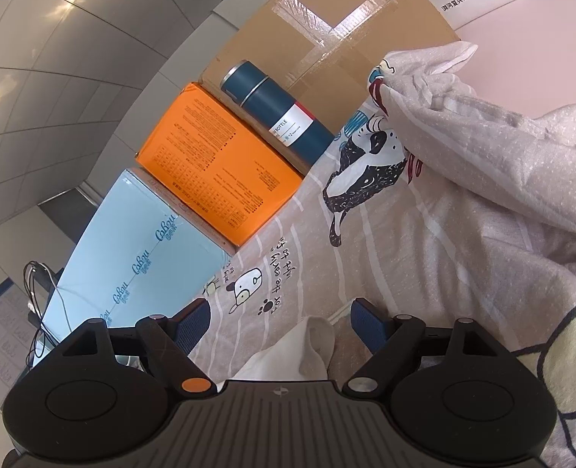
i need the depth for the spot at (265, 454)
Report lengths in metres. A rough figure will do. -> 0.04
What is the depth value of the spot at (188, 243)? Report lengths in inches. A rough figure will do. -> 20
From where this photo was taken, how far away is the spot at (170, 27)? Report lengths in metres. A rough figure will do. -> 2.62
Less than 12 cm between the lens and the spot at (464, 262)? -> yes
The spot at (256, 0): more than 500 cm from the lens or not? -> no
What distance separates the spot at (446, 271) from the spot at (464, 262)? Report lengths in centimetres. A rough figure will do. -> 1
